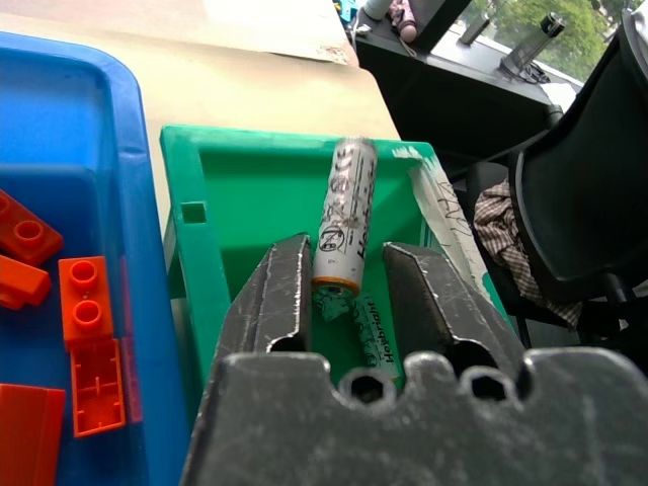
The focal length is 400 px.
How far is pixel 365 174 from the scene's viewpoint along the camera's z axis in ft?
0.374

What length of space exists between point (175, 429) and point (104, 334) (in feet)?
0.199

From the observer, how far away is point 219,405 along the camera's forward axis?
49 millimetres

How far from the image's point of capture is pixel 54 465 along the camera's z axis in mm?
131

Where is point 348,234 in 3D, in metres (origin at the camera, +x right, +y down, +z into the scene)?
(0.008, -0.002, 0.101)

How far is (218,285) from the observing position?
0.116 meters

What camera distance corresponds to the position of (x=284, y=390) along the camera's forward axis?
0.168 feet

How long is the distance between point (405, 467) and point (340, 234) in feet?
0.214

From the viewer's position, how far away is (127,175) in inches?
5.37

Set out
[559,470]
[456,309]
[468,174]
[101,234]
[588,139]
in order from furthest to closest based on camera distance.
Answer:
[468,174], [588,139], [101,234], [456,309], [559,470]

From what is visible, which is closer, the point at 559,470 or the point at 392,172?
the point at 559,470

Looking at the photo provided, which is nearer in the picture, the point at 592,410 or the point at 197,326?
the point at 592,410

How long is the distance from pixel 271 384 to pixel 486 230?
990mm

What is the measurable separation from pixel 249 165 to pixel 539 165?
907 mm

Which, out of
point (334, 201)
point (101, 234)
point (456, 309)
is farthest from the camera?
point (101, 234)

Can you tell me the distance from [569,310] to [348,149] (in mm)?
889

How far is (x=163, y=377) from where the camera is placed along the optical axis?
0.111 meters

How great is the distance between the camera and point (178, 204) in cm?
12.3

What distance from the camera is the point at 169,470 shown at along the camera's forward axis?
0.332 feet

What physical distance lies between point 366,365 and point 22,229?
0.558 feet

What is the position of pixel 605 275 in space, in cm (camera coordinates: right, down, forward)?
(52.7, 6.2, 72.2)

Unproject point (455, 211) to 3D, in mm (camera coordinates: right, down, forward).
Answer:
(66, -15, 193)
